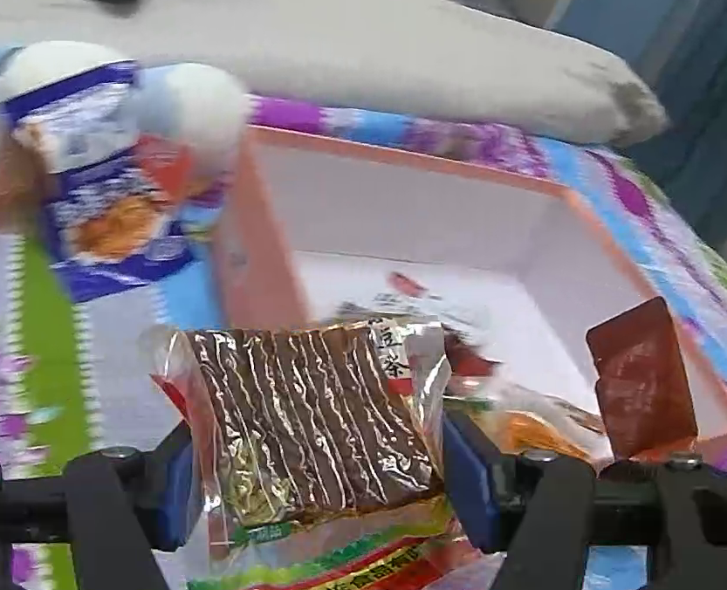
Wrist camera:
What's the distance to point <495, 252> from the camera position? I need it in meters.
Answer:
0.645 meters
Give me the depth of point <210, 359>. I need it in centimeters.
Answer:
14.4 centimeters
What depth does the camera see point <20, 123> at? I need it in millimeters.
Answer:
428 millimeters
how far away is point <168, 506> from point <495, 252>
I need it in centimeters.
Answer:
57.6 centimeters
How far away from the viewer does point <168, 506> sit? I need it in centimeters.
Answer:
9.8 centimeters
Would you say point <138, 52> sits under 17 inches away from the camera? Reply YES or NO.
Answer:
NO
